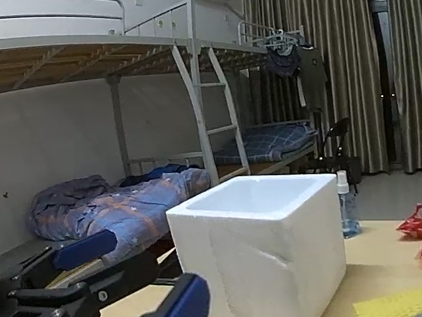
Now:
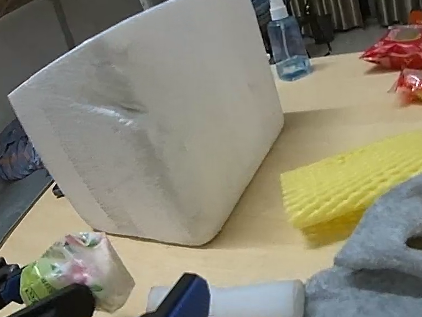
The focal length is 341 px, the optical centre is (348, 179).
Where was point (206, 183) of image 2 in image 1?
[311, 303]
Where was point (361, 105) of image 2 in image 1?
[396, 265]
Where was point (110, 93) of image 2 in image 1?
[277, 248]
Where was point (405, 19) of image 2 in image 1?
out of view
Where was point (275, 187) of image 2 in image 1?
[346, 310]
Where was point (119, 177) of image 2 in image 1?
[259, 291]
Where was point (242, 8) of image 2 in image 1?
[334, 198]
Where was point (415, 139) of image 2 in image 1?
out of view
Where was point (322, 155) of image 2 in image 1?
[373, 295]
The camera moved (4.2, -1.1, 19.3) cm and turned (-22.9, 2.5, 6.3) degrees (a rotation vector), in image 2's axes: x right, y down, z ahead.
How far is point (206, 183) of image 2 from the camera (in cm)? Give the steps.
Same point in image 1: (311, 303)
Lens distortion: too large to triangulate
Depth by eye ≈ 21.9 cm
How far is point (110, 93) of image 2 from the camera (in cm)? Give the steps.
Same point in image 1: (277, 248)
Lens distortion: too large to triangulate
Depth by eye ≈ 15.0 cm
